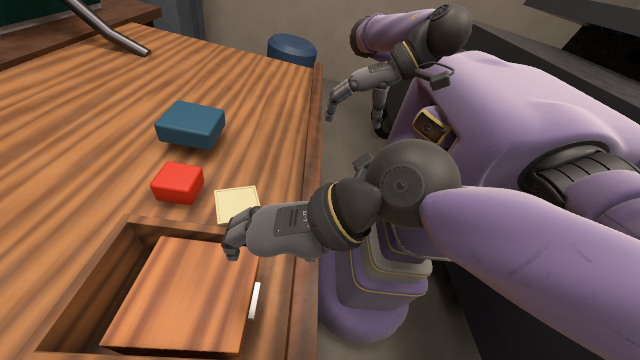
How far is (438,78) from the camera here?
1.114 feet

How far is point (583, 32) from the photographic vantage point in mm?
1801

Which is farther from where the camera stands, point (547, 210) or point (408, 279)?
point (408, 279)

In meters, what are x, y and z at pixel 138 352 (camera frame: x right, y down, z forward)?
(-0.257, 0.245, 0.319)

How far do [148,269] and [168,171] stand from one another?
0.253m

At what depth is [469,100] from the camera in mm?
423

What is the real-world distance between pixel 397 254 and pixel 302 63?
1.723 metres

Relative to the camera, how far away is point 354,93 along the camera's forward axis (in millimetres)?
3347

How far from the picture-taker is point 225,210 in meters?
0.427

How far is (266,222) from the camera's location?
0.750 feet

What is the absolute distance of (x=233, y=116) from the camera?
2.737 ft

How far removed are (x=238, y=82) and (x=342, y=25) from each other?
261.4cm

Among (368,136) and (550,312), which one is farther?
(368,136)

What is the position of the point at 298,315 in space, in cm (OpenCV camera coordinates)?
(-3.9, 24.4, 40.6)

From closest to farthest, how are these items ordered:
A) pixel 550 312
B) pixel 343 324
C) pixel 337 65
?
pixel 550 312 < pixel 343 324 < pixel 337 65

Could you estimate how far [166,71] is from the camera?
93.8cm

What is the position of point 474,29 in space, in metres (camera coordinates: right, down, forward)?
(0.945, -0.921, 1.378)

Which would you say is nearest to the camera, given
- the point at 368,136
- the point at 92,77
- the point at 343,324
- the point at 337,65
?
the point at 92,77

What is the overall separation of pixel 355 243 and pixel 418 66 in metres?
0.335

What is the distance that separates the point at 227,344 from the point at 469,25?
1.912ft

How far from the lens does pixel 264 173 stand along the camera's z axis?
0.677 meters

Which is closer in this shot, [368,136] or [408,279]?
[408,279]
